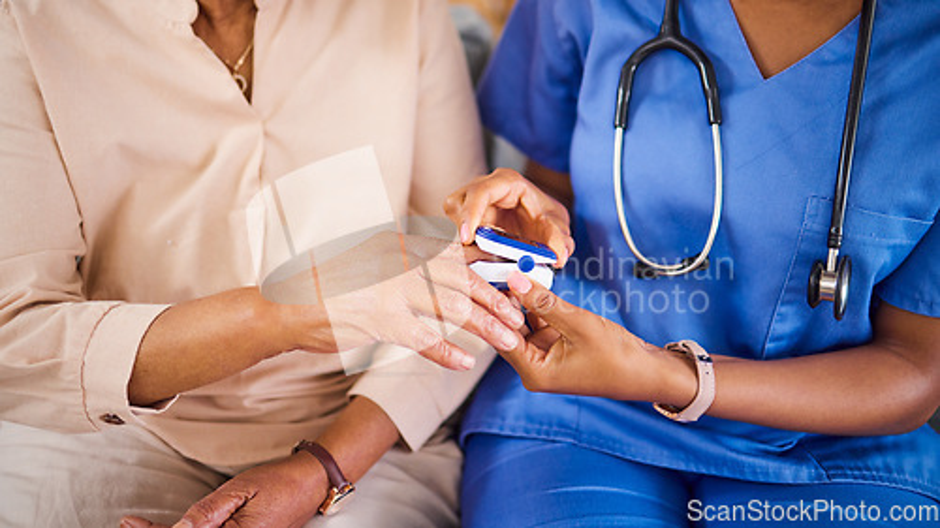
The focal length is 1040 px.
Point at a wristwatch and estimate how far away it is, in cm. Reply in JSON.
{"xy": [702, 378], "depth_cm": 77.3}
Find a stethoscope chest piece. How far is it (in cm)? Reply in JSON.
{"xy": [830, 286], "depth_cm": 75.1}
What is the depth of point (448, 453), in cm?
91.2
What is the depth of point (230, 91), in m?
0.826
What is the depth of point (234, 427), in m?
0.861
